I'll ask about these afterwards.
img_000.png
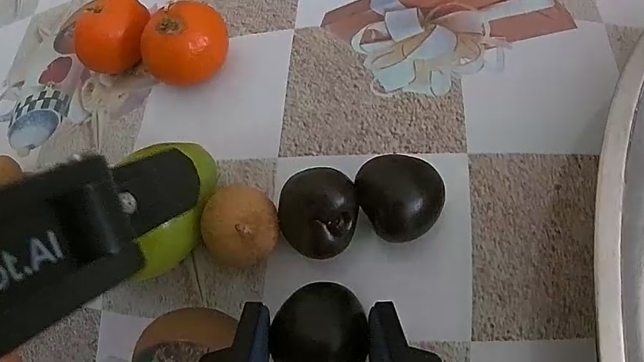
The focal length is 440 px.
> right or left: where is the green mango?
left
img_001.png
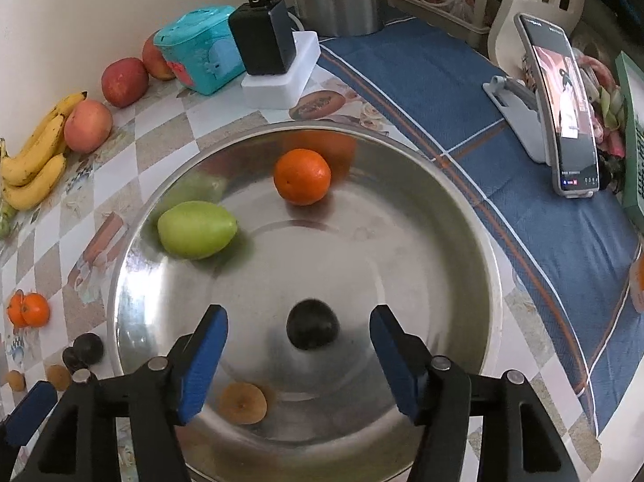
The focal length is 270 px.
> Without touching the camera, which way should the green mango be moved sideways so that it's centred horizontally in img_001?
right
